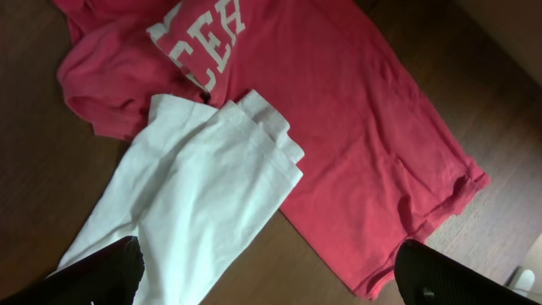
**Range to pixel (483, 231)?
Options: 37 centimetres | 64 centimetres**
37 centimetres

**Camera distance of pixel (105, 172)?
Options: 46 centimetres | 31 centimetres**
31 centimetres

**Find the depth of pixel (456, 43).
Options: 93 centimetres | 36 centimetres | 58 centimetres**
36 centimetres

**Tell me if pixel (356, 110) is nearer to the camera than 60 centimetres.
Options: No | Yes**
Yes

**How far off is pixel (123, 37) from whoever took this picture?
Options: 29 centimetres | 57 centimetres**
29 centimetres

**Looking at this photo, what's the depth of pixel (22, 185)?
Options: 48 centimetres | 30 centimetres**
30 centimetres

